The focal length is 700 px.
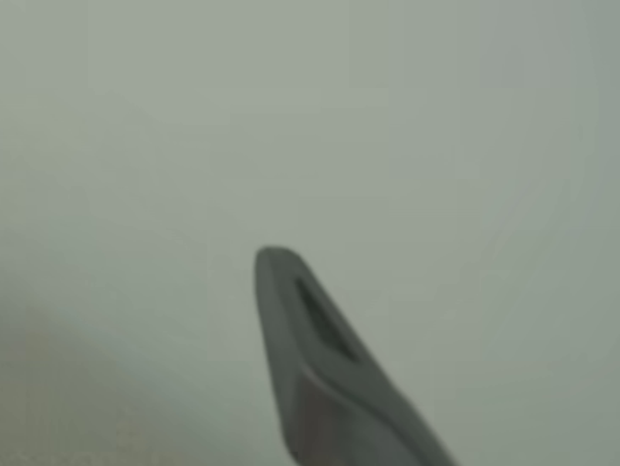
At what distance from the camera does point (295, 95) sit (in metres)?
0.537

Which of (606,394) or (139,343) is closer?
(606,394)

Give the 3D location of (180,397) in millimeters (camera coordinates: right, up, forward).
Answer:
(-118, -152, 640)

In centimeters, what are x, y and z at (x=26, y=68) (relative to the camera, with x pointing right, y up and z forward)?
(-25.4, 15.2, 59.3)

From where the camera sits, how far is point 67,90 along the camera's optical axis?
587 mm

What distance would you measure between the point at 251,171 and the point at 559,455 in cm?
30.1

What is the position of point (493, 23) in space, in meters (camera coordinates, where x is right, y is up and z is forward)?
(0.113, 0.135, 0.492)

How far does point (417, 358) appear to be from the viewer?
56.6cm

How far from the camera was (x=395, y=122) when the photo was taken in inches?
20.63

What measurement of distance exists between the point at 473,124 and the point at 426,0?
88mm

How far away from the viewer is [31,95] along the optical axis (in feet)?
1.962

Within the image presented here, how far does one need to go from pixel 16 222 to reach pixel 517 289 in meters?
0.438

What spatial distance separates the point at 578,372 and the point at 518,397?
4.3 cm

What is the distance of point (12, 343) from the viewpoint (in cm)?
45.6

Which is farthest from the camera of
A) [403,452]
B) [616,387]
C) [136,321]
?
[136,321]

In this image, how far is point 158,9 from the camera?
1.789 feet

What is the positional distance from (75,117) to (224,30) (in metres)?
0.159

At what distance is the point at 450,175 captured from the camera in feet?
1.719

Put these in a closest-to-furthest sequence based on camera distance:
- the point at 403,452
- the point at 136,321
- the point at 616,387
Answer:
the point at 403,452
the point at 616,387
the point at 136,321

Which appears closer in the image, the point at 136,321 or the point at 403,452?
the point at 403,452

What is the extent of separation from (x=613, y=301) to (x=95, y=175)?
40.2cm

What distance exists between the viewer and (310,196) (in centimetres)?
55.4

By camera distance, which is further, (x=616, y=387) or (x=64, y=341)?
(x=64, y=341)
